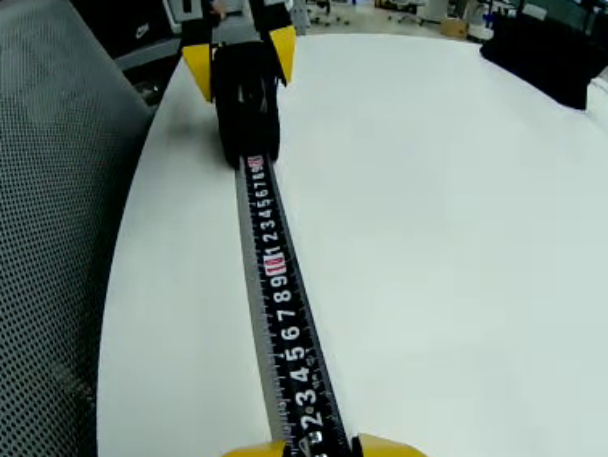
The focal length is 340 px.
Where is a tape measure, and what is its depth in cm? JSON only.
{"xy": [293, 372], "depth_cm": 14.1}
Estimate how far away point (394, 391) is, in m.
0.142
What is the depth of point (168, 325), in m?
0.163
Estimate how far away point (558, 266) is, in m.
0.183
